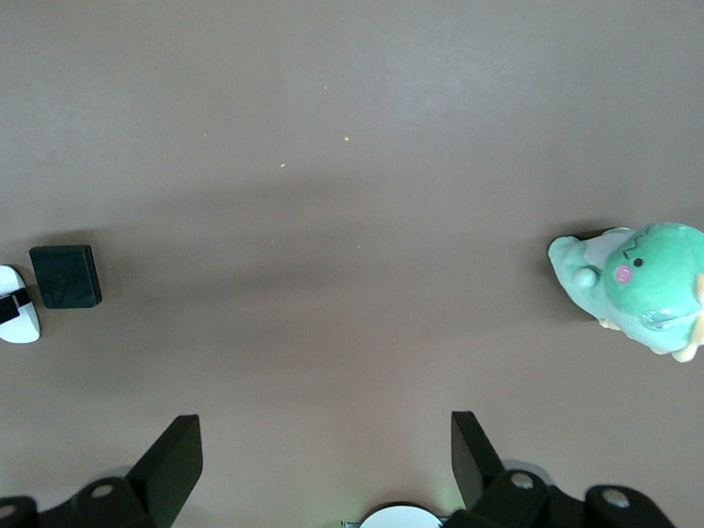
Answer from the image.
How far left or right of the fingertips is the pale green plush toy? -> right 274 mm
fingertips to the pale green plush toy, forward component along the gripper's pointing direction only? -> 228 mm
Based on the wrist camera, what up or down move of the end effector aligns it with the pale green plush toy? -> up 20 mm
